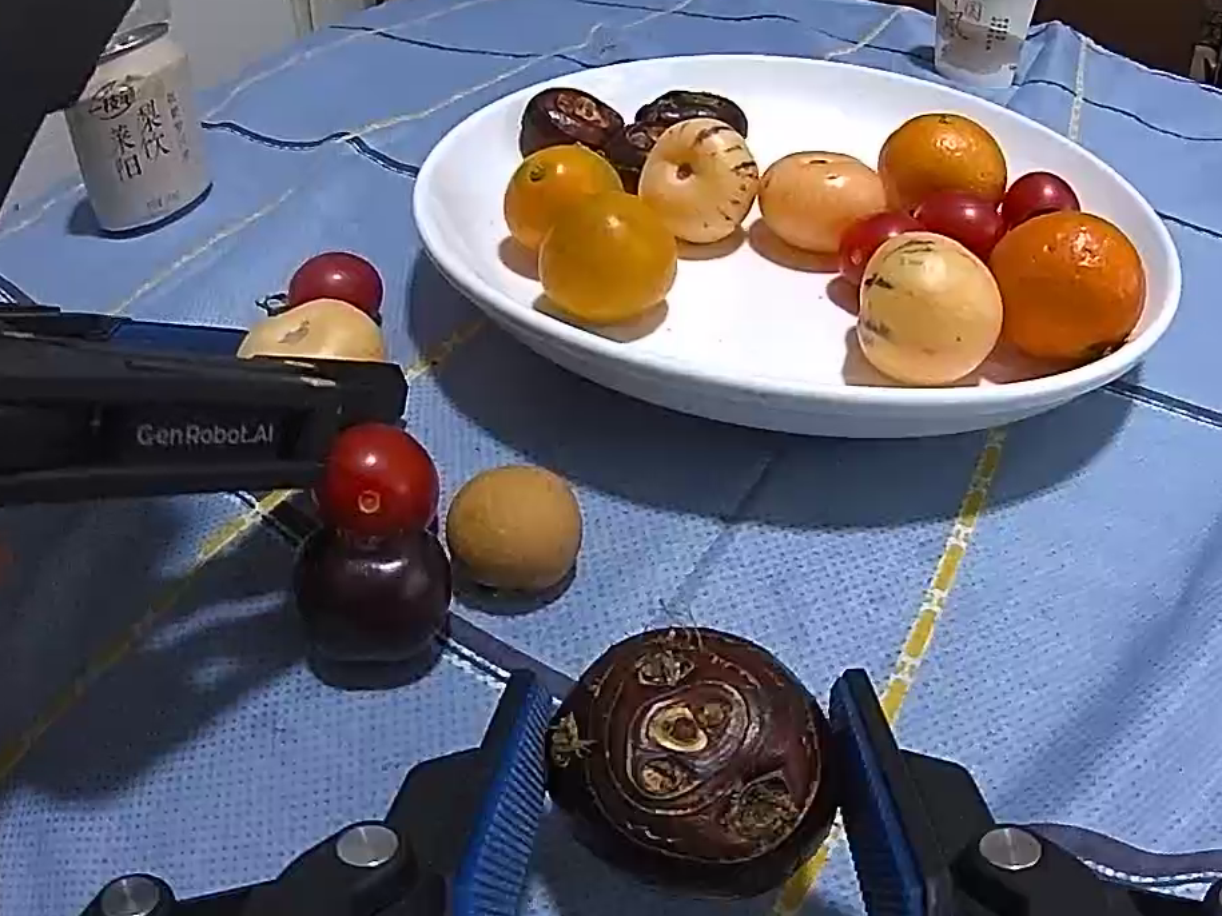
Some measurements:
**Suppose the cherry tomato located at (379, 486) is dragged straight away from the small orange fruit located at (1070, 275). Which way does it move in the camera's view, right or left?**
left

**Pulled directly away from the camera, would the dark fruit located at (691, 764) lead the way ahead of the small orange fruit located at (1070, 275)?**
no

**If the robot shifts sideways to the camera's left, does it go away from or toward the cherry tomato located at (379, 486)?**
toward

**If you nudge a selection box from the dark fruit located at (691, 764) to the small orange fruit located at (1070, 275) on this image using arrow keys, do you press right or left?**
right

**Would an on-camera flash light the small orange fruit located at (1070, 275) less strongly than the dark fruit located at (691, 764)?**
yes

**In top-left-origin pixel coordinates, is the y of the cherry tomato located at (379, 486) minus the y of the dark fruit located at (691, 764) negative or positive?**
negative

